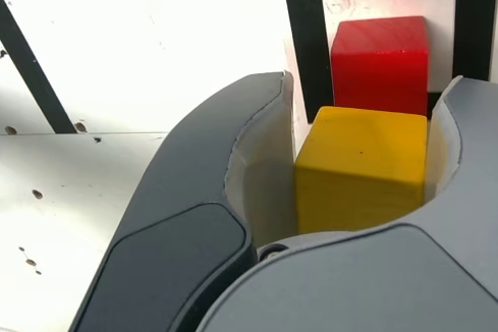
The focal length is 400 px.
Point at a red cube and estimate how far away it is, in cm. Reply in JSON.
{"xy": [379, 64], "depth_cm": 16.7}
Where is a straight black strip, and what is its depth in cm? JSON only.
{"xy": [12, 41], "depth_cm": 24.9}
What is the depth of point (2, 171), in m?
0.327
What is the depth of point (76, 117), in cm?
27.4
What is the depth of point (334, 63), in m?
0.172
